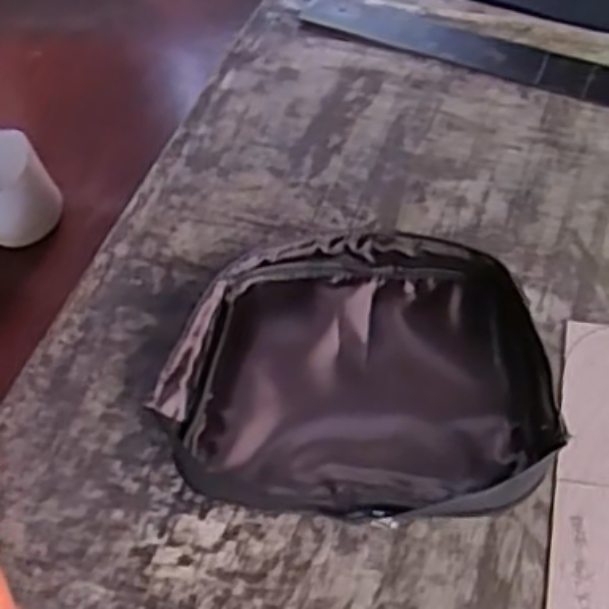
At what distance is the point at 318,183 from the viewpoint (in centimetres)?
58.9

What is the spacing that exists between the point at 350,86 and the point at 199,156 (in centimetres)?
12.1

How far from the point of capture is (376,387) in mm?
495

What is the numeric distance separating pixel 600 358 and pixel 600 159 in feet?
0.502

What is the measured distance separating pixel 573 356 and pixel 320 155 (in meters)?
0.224

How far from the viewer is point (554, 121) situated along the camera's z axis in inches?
23.34

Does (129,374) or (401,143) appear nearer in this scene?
(129,374)

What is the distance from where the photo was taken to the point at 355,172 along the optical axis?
0.593m

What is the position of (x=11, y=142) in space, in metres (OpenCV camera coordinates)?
(-0.516, -0.289, 1.632)

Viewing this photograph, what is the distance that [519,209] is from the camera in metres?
0.555

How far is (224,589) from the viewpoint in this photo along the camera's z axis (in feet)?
1.481

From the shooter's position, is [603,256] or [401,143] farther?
[401,143]

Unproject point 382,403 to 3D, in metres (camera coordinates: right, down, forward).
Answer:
(0.043, 0.053, 0.488)

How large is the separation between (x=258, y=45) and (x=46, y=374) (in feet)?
1.002

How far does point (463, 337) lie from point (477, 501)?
0.106 m

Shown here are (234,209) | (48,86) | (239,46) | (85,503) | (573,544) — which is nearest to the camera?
(573,544)

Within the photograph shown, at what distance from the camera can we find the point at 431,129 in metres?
0.608

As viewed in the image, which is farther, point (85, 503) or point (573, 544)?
point (85, 503)

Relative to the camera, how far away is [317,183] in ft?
1.933

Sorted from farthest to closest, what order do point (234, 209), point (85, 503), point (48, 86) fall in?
point (48, 86), point (234, 209), point (85, 503)

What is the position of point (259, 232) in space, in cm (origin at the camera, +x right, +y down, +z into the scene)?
(-2.8, -4.6, 57.3)

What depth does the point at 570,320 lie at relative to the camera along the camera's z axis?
501 mm

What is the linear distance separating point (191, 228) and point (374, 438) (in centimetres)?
19.8
